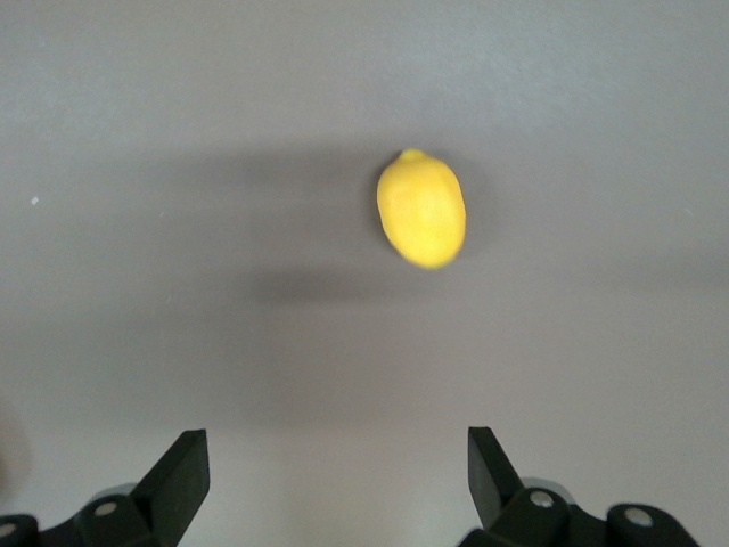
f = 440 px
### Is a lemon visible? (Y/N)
Y

